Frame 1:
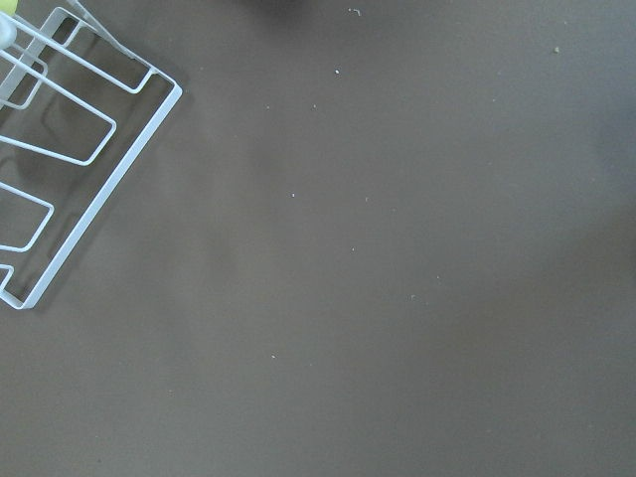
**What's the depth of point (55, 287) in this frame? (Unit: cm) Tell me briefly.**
About 37.3 centimeters from the camera.

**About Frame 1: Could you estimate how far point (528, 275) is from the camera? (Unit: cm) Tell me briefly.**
The camera is 36.0 centimeters from point (528, 275).

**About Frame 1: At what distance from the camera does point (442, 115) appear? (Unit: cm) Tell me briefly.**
Close to 37.1 centimeters.

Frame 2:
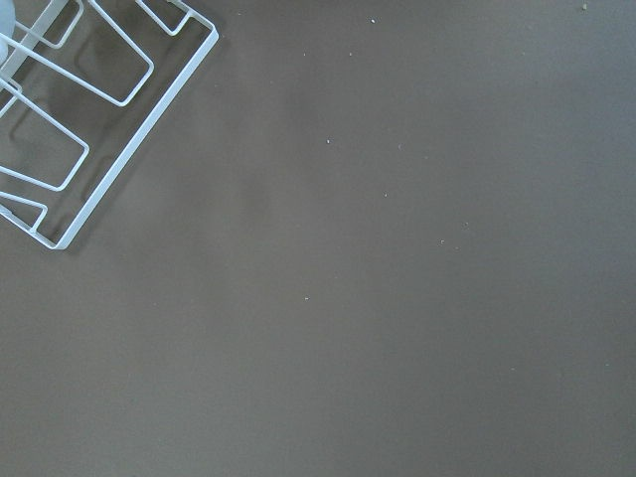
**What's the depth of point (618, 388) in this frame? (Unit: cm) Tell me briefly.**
Approximately 37.3 centimeters.

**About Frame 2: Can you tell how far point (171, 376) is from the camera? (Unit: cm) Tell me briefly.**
36.7 centimeters, roughly.

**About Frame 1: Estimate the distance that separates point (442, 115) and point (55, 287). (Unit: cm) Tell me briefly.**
It comes to 34.2 centimeters.

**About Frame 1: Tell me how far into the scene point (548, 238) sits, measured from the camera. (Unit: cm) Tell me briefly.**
Roughly 36.1 centimeters.

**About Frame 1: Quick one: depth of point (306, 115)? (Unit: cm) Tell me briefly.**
37.4 centimeters or so.

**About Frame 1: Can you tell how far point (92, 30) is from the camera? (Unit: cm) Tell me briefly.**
37.4 centimeters, roughly.

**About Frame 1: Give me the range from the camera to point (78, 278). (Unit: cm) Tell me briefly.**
It's 37.3 centimeters away.

